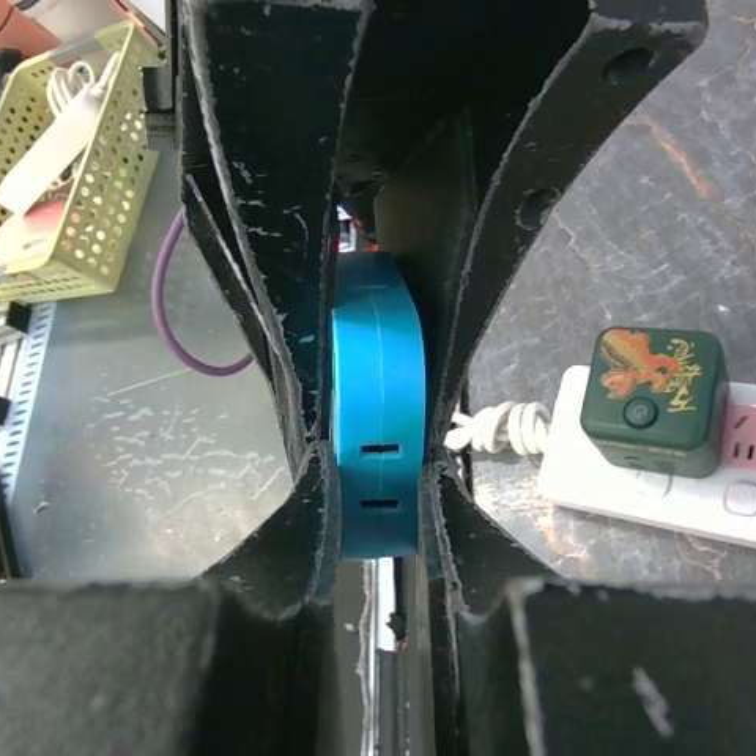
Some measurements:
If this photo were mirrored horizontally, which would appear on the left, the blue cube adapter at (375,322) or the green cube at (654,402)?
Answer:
the green cube
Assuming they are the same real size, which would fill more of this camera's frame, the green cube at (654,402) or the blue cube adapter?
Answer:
the blue cube adapter
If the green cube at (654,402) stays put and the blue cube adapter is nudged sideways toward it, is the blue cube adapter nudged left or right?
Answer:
right
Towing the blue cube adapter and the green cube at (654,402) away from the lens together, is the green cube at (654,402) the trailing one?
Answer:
no
